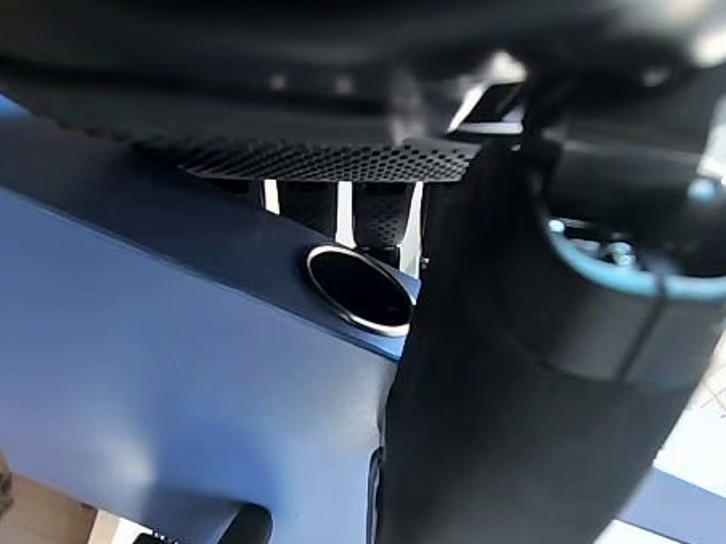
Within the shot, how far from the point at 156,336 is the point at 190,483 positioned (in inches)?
2.68

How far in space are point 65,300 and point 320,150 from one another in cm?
6.3

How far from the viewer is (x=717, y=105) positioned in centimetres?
5.1

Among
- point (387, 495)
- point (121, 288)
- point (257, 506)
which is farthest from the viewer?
point (257, 506)

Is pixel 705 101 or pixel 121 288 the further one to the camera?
pixel 121 288

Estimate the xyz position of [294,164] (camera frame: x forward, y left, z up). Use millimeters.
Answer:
(82, 11, 18)

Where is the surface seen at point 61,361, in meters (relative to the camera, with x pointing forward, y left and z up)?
(0.115, 0.075, -0.022)

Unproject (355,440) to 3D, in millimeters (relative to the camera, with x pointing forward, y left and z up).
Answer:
(99, 1, -36)

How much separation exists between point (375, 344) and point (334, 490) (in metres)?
0.054

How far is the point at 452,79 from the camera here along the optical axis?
0.052 metres

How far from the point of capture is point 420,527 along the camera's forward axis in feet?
0.210

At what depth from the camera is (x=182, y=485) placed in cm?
14.4

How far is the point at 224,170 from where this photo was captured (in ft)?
0.284

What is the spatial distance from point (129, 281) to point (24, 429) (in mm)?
93

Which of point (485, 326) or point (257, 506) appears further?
point (257, 506)

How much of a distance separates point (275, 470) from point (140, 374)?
0.140 feet

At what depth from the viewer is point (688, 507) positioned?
10.6cm

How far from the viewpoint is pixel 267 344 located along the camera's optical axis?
91 mm

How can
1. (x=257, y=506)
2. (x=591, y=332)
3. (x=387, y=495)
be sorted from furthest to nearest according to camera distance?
(x=257, y=506) > (x=387, y=495) > (x=591, y=332)

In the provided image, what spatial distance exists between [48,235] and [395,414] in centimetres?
6.8

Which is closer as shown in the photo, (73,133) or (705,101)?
(705,101)

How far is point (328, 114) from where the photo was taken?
59 millimetres

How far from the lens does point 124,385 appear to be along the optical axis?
117 mm
